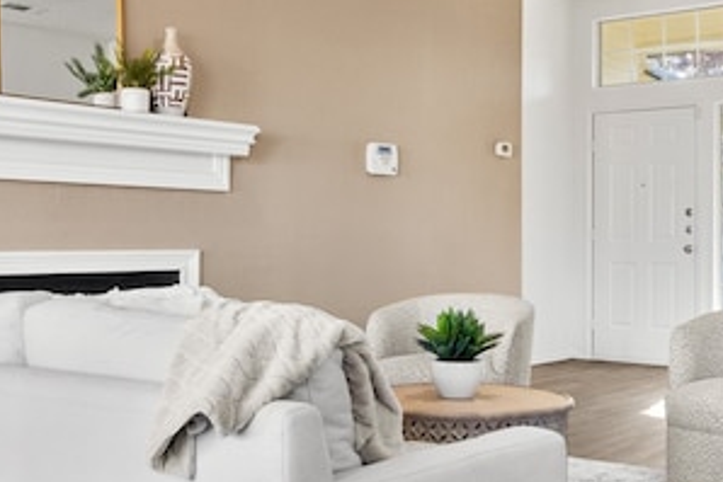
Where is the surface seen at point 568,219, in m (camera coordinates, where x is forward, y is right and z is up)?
(8.25, 1.63, 0.17)

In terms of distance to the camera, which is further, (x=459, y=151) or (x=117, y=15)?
(x=459, y=151)

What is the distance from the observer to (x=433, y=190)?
6054 mm

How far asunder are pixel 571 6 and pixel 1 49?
17.6 ft

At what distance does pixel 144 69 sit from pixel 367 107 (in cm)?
155

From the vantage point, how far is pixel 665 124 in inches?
306

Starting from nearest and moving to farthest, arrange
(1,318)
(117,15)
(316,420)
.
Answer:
(316,420) → (1,318) → (117,15)

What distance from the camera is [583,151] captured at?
8.24 m

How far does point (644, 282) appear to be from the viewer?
7954mm

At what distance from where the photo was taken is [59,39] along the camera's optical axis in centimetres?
418

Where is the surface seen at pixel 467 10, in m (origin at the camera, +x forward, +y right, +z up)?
(6.30, 0.64, 1.39)

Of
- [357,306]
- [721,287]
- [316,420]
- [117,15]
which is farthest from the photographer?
[721,287]

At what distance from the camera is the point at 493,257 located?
655cm

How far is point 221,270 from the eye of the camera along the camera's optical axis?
4822 mm

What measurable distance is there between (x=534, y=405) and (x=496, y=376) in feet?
3.71

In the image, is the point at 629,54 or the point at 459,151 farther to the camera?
the point at 629,54

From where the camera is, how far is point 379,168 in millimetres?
5642

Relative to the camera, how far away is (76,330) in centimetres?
227

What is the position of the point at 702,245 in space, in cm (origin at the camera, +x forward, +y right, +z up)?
(764, 249, -3)

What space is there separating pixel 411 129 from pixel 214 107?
1458 mm

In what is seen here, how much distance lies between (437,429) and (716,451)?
117 centimetres

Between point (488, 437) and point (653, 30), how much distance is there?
21.1 feet

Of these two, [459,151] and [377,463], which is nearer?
[377,463]
